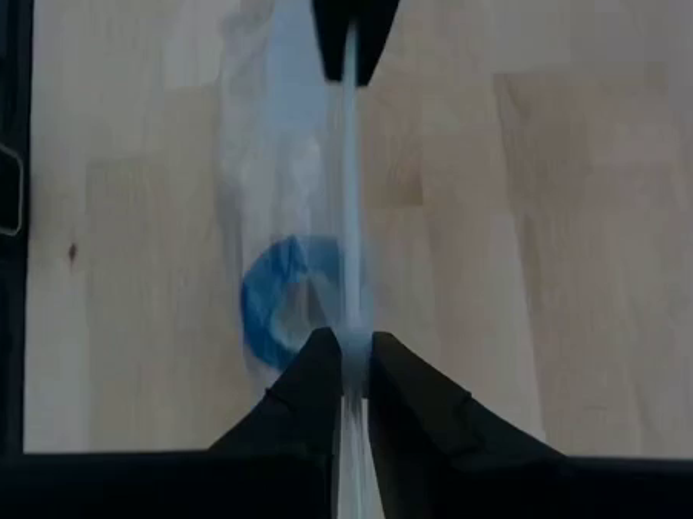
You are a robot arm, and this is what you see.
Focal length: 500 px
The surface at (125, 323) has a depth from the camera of 23.7 centimeters.
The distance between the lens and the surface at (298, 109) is 25.7 centimeters.
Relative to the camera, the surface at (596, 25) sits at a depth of 27.4 centimeters.
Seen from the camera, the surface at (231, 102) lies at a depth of 25.8 centimeters.
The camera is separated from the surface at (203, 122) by 25.7 centimeters.
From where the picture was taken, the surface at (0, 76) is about 25.6 centimeters away.
